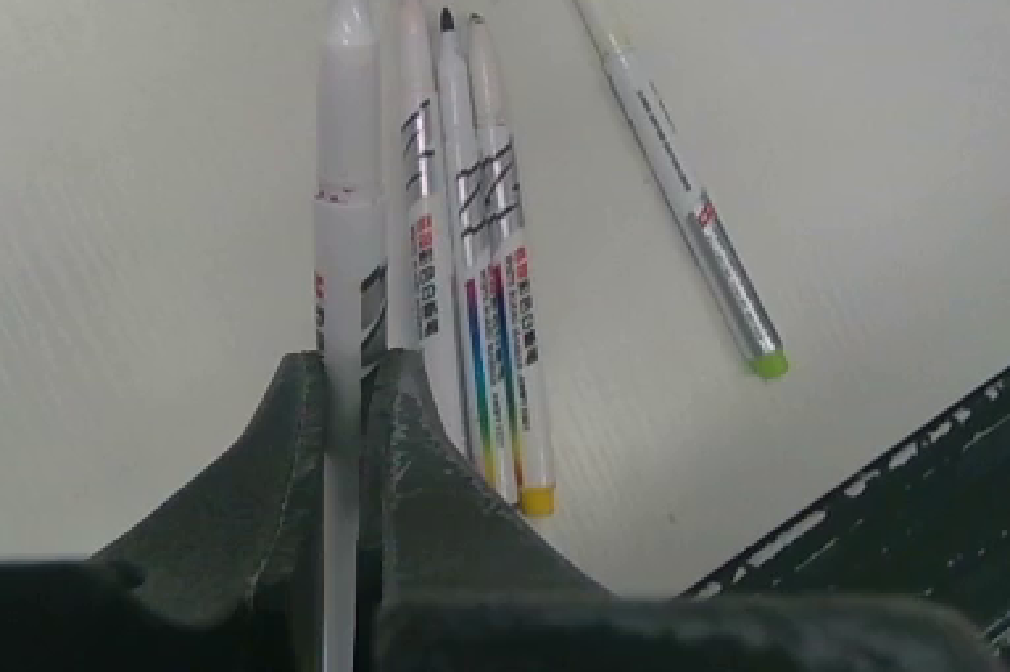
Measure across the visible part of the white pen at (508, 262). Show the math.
Actual span ≈ 12.9 cm
Opposite edges: (477, 16), (540, 515)
Span in the image = √((540 - 477)² + (515 - 16)²) = 503 px
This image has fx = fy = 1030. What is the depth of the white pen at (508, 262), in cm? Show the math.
Distance from the camera = focal length · actual span / span in the image = 1030 · 12.9 / 503 = 26.4 cm
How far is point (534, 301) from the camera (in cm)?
27.0
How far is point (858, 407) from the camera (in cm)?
30.0
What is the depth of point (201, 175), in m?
0.247
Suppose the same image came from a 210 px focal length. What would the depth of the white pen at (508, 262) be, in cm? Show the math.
Distance from the camera = focal length · actual span / span in the image = 210 · 12.9 / 503 = 5.4 cm
